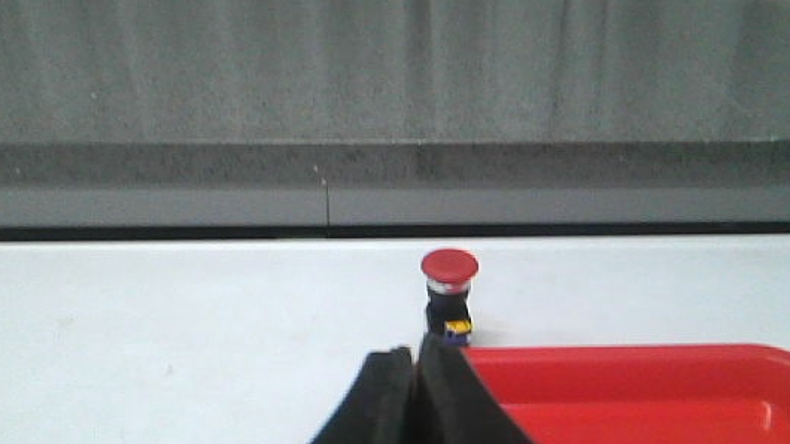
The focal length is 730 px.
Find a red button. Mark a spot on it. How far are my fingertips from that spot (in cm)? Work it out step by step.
Where the fingertips would meet: at (409, 439), depth ≈ 11.6 cm
Red button: at (452, 267), depth ≈ 48.5 cm
Ahead = object depth - fingertip depth = 48.5 - 11.6 = 36.9 cm
Right of the fingertips ≈ 2.7 cm
Down from the fingertips ≈ -0.9 cm
Distance = sqrt(ahead^2 + right^2 + down^2) = sqrt(36.9^2 + 2.7^2 + (-0.9)^2) = 37.0 cm
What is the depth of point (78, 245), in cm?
62.9
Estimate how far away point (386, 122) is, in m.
0.639
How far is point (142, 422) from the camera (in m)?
0.460
